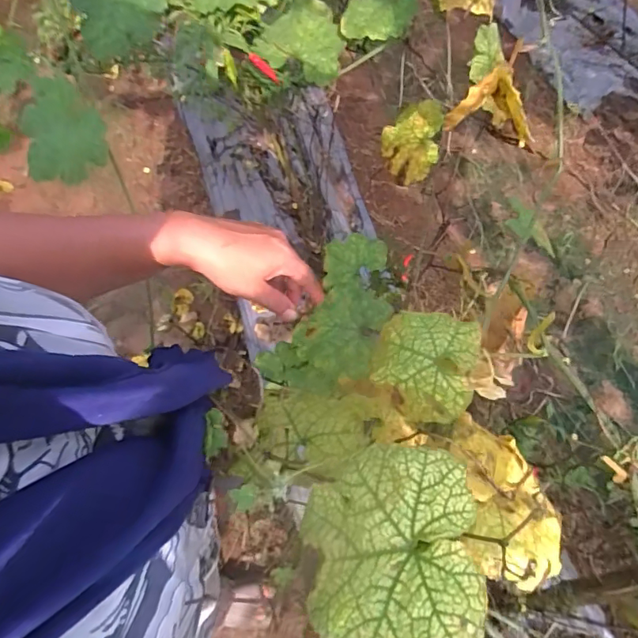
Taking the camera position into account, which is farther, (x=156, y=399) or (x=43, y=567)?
(x=156, y=399)

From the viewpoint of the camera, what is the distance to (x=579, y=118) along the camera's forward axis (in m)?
1.870

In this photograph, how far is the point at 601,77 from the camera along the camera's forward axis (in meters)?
1.905

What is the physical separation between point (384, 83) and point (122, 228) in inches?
71.71

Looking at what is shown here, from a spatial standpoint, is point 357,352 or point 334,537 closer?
point 334,537

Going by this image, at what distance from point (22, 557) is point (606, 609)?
1.274 metres

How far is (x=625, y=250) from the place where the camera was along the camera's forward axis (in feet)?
5.263

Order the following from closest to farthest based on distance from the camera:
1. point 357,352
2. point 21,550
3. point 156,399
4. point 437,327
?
point 21,550
point 156,399
point 437,327
point 357,352

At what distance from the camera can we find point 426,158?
1.942ft

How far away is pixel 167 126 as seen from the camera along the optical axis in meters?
1.824

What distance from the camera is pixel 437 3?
539mm

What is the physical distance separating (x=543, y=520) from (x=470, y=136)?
1.689 m

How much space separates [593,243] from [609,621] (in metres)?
1.149

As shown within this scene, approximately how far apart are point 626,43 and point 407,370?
7.781 feet

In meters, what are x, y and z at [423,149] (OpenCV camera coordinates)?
(0.130, -0.207, 0.597)

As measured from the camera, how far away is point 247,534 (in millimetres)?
1254

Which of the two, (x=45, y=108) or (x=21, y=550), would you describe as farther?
(x=45, y=108)

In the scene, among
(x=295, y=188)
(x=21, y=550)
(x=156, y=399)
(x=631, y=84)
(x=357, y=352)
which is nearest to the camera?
(x=21, y=550)

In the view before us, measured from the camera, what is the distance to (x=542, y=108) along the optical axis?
6.316 ft

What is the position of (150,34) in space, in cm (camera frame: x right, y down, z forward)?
(-16.6, -28.5, 50.8)

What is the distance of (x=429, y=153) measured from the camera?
58.9cm

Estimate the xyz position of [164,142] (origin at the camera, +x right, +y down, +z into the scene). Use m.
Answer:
(-0.547, -0.633, 1.818)

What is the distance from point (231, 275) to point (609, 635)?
116.1 cm
